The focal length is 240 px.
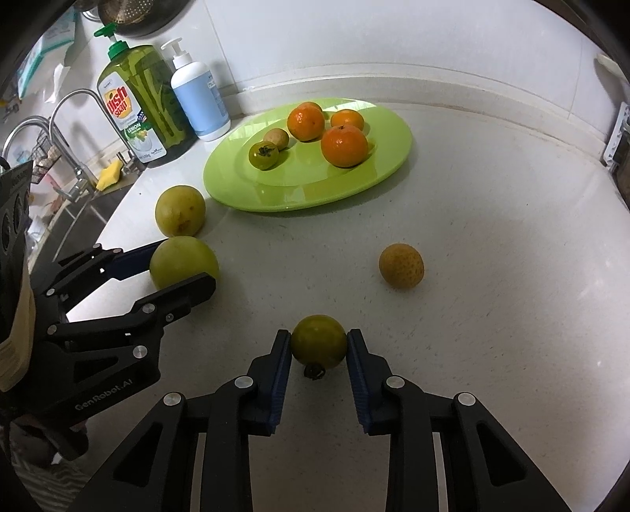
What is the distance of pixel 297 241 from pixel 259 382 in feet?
0.39

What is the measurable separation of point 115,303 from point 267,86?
0.37 m

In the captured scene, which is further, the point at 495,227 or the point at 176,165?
the point at 176,165

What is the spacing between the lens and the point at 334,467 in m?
0.10

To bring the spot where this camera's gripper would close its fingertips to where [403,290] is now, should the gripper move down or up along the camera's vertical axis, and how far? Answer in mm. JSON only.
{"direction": "up", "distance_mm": 24}

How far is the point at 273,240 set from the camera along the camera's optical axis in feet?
0.60

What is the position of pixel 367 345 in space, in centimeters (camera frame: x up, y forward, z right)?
(-4.2, 13.2, 2.8)

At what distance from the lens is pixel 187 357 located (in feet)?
0.48

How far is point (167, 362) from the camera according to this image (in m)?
0.14

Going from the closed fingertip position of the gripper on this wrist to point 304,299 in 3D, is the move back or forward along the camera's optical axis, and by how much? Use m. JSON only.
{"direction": "forward", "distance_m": 0.024}

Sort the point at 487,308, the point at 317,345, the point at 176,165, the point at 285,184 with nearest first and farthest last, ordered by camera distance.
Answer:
the point at 317,345 < the point at 487,308 < the point at 285,184 < the point at 176,165

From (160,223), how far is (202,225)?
0.04m

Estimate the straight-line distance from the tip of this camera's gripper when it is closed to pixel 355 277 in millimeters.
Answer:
47

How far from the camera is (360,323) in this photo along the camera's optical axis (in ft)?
0.46

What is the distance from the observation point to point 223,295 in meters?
0.17

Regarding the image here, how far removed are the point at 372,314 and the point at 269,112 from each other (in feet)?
0.98

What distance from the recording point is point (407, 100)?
27.7 centimetres

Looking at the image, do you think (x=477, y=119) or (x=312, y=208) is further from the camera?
(x=477, y=119)

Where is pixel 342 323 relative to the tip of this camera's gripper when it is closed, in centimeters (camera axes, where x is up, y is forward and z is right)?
(0.6, 1.2, 1.3)

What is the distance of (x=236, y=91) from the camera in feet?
1.02

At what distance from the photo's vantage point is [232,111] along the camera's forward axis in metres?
0.34

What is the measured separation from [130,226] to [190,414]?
0.30m

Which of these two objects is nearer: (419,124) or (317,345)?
(317,345)

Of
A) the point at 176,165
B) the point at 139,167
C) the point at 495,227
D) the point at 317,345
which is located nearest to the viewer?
the point at 317,345

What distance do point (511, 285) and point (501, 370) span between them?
0.06 meters

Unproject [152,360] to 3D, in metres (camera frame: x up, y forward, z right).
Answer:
(-0.038, 0.079, -0.070)

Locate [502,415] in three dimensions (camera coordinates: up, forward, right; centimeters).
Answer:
(-8.4, 9.2, 10.7)
